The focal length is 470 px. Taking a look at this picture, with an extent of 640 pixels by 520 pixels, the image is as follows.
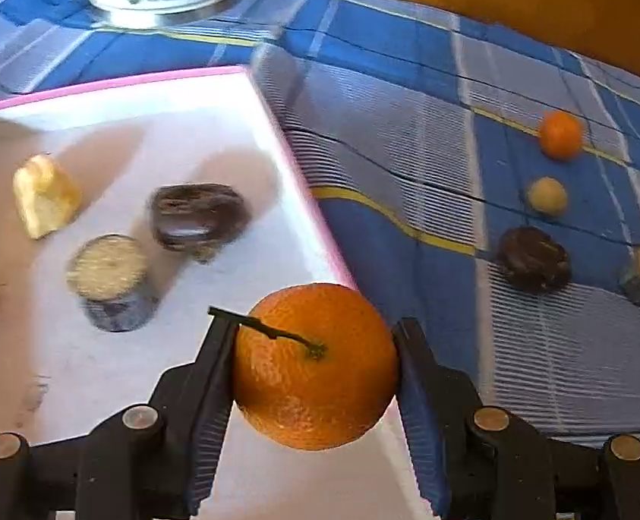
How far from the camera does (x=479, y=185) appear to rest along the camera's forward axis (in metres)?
0.300

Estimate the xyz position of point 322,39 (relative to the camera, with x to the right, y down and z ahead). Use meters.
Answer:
(0.002, -0.189, 0.372)

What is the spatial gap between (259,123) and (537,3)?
1.462ft

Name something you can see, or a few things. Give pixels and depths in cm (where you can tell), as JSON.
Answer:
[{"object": "mandarin", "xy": [314, 366], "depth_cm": 9.5}, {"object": "pink-rimmed tray", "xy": [294, 162]}]

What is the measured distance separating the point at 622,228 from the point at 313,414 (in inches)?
12.65

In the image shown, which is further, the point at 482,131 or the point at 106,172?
the point at 482,131

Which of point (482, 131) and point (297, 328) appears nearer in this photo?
point (297, 328)

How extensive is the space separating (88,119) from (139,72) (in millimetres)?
71

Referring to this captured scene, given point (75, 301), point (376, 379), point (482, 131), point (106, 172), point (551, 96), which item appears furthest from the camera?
point (551, 96)

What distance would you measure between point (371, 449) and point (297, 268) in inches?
3.70

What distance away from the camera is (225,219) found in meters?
0.204

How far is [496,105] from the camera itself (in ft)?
1.209

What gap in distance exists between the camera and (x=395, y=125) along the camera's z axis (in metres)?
0.321

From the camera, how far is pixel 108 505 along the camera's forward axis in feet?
0.182

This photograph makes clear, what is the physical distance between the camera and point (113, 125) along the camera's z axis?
27.1cm

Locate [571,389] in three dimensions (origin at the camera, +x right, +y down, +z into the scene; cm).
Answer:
(13.0, 7.1, 21.3)

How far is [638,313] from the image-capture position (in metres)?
0.255

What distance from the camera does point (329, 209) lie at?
0.798 ft
